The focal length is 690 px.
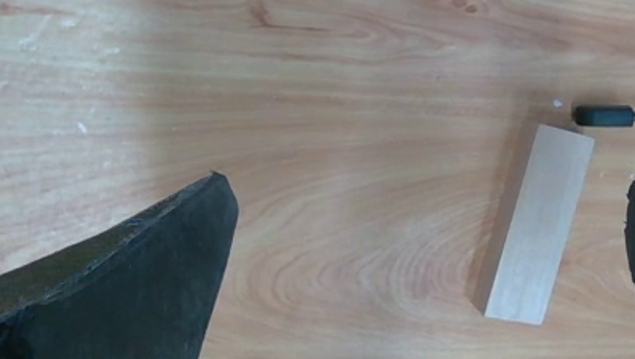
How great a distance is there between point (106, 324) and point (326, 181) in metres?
0.154

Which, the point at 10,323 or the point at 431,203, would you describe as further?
the point at 431,203

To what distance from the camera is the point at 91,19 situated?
228mm

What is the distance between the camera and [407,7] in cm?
24.1

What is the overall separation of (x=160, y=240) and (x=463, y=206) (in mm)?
163

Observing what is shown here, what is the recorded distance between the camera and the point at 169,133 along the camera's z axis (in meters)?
0.239

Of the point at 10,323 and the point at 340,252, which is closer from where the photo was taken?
the point at 10,323

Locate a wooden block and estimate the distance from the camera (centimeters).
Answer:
(538, 244), 25.4 centimeters

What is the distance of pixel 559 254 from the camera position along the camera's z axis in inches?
10.09

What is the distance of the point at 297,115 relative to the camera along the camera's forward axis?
244 mm

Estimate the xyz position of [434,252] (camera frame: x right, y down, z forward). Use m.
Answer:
(0.045, 0.028, 0.262)

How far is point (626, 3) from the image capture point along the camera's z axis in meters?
0.254

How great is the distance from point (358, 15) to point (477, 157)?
0.070m

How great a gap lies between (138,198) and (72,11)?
0.063 metres

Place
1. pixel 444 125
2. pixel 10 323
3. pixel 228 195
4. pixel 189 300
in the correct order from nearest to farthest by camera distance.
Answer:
1. pixel 10 323
2. pixel 189 300
3. pixel 228 195
4. pixel 444 125

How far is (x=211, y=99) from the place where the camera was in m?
0.238

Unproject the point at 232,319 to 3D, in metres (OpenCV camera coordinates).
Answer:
(-0.028, 0.048, 0.255)

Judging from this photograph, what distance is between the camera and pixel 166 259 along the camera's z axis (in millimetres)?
120
